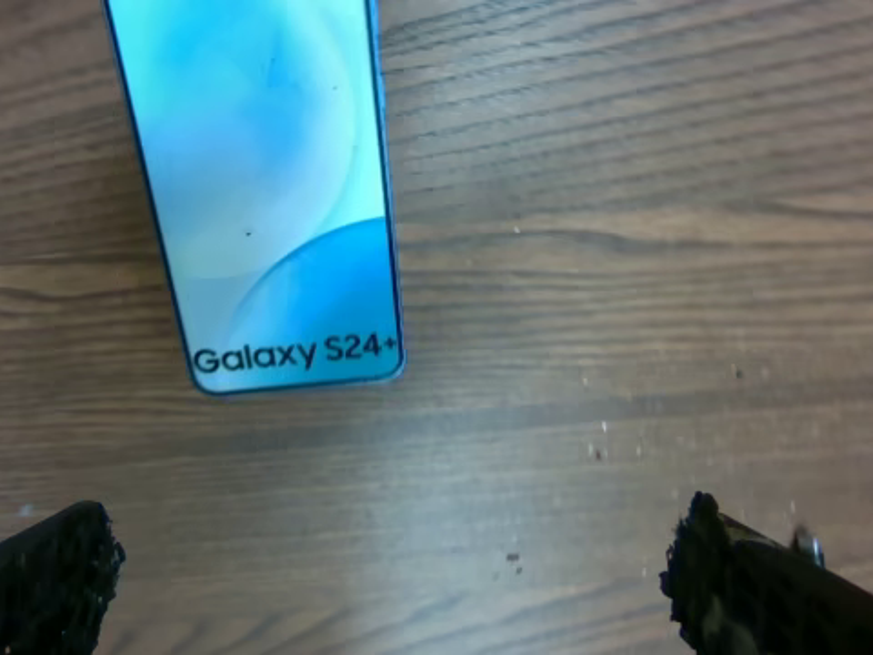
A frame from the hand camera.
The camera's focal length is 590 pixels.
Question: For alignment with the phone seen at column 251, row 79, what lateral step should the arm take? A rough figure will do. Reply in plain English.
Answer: 44 mm to the left to line up with the phone.

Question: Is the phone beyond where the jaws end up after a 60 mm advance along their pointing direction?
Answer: Yes

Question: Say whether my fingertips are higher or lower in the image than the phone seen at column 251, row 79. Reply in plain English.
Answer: In the image, the fingertips appear lower than the phone seen at column 251, row 79.

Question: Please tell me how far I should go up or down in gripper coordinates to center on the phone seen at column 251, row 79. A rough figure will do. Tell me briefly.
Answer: The gripper should go 62 mm up.

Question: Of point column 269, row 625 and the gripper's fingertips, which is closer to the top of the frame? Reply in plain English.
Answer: The gripper's fingertips are nearer the top of the frame than point column 269, row 625.

